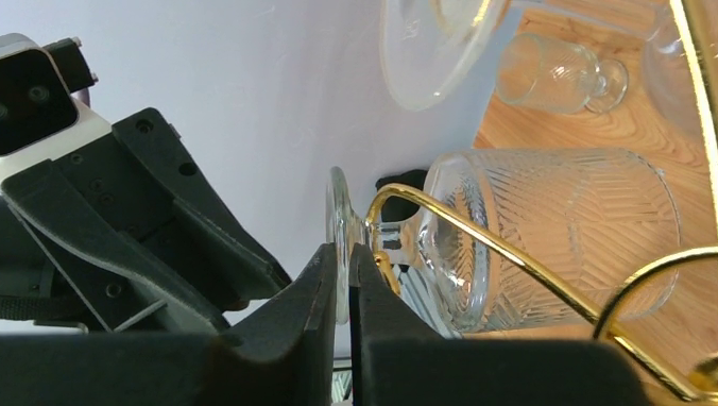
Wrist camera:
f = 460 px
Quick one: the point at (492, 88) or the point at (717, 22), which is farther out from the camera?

The point at (492, 88).

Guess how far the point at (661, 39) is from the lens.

Approx. 407 mm.

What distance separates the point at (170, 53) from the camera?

Approx. 566 mm.

